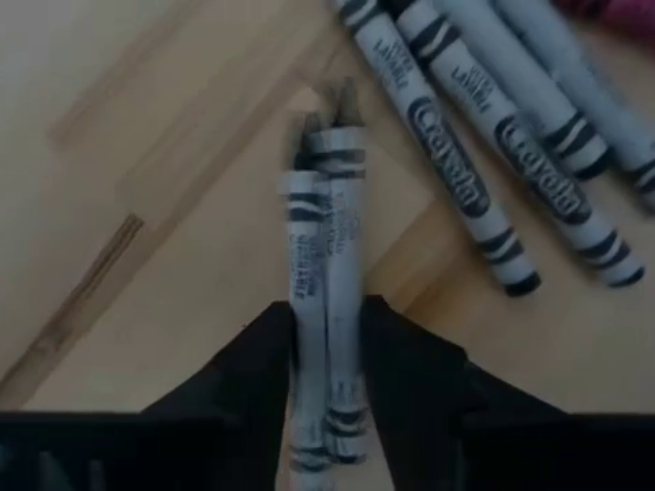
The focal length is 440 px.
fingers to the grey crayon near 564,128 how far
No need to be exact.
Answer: About 7 cm.
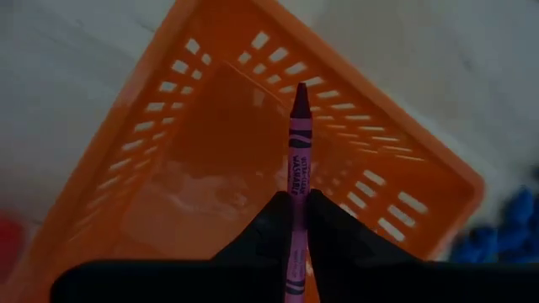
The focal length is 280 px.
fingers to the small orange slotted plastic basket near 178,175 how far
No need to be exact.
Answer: About 6 cm.
